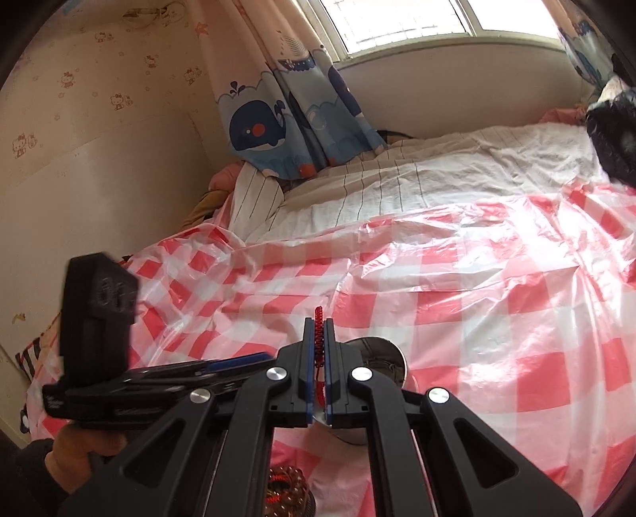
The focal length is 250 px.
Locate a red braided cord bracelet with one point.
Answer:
(318, 332)

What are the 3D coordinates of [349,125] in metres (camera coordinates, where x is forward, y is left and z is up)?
(0.775, -0.106, 0.510)

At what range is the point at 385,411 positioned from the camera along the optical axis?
0.061 metres

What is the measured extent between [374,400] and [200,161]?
1321 mm

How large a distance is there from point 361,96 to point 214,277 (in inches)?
32.86

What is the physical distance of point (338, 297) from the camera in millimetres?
342

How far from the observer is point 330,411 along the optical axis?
68mm

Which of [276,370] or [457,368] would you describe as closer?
[276,370]

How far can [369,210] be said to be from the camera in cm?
56.9

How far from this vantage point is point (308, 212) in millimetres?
713

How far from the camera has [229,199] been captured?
2.327 feet

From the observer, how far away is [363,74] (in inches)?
28.31

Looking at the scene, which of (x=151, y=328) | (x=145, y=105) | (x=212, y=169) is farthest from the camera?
(x=212, y=169)

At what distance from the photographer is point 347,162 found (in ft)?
2.693

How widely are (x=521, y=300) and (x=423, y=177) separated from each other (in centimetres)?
44.9

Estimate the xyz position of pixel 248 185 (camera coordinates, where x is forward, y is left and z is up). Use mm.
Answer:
(745, 232, 267)

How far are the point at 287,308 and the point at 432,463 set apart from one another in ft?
1.003

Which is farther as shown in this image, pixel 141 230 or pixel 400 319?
pixel 141 230
